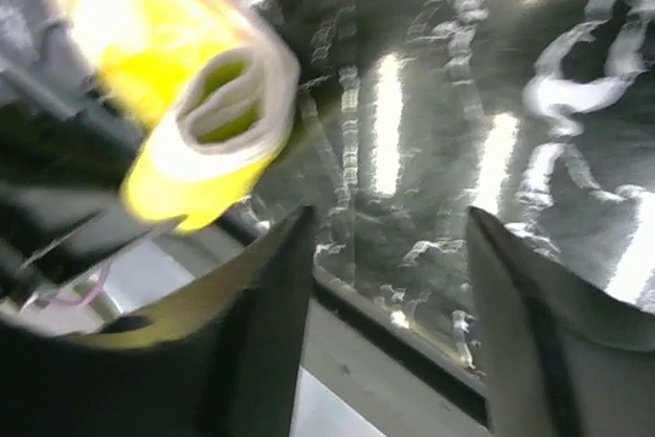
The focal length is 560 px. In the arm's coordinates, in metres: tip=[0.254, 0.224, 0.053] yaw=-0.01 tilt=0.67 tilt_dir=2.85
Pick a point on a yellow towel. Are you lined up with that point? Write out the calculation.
Yellow towel: pixel (180, 53)
Spot straight below the gripper: (477, 130)
Error right in the image ~ -0.137 m
Error up in the image ~ -0.010 m (as if seen from straight overhead; perspective puts the point's pixel above the landing spot)
Image right, in the arm's axes = (cos(yaw), sin(yaw)) = (cos(-0.01), sin(-0.01)) = (1.000, -0.010)
Image up, in the arm's axes = (-sin(yaw), cos(yaw)) = (0.010, 1.000)
Move = error right * image right + error up * image up = -0.137 * (1.000, -0.010) + (-0.010) * (0.010, 1.000) = (-0.137, -0.009) m
Goal = tip + move = (0.254, 0.224) + (-0.137, -0.009) = (0.117, 0.215) m
Length of the move = sqrt((-0.137)**2 + (-0.009)**2) = 0.137 m
Lined up (within 0.02 m)? 0.137 >= 0.02, so no
